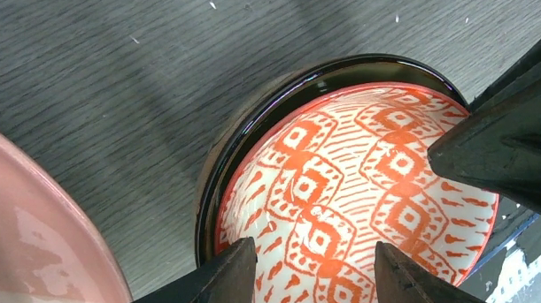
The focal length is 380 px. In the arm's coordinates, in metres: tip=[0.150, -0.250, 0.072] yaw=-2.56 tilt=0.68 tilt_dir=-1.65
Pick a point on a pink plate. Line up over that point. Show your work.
Pink plate: pixel (24, 244)
Spot straight below the gripper: (303, 240)
Offset right in the image ~ -0.090 m
Offset up in the image ~ 0.017 m
Image right, in the arm's axes = (cos(yaw), sin(yaw)) = (cos(-2.56), sin(-2.56)) = (-0.836, -0.549)
Image up, in the arm's axes = (-sin(yaw), cos(yaw)) = (0.549, -0.836)
Move = offset right * image right + offset up * image up = -0.090 * (-0.836, -0.549) + 0.017 * (0.549, -0.836) = (0.085, 0.035) m
New position = tip + move = (0.150, -0.250) + (0.085, 0.035) = (0.235, -0.215) m
Distance to move = sqrt(0.085**2 + 0.035**2) = 0.092 m
Lined up to begin with (within 0.02 m)? 0.092 >= 0.02, so no
